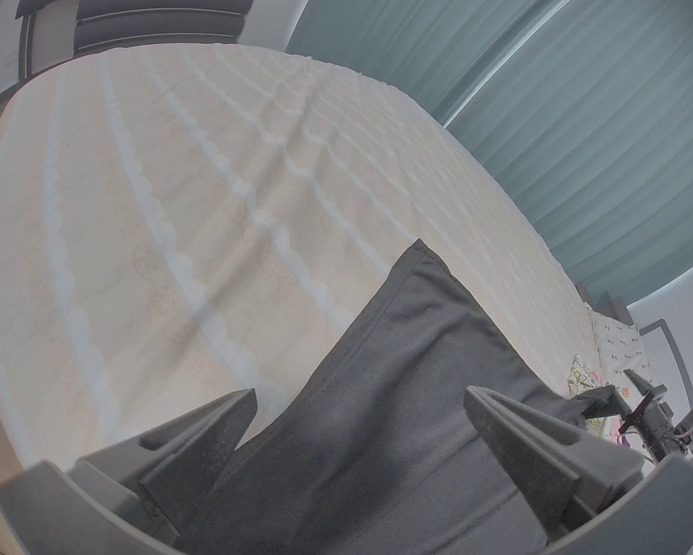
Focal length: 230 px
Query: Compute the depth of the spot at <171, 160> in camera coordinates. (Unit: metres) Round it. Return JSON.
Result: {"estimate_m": 0.16}
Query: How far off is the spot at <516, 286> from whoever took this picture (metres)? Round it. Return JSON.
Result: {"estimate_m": 0.39}
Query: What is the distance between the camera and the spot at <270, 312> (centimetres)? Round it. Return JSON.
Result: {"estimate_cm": 15}
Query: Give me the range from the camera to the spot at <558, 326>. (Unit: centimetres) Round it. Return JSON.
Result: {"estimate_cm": 45}
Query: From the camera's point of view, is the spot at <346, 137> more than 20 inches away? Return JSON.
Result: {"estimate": false}
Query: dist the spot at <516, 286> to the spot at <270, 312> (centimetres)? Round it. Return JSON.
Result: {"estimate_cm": 47}
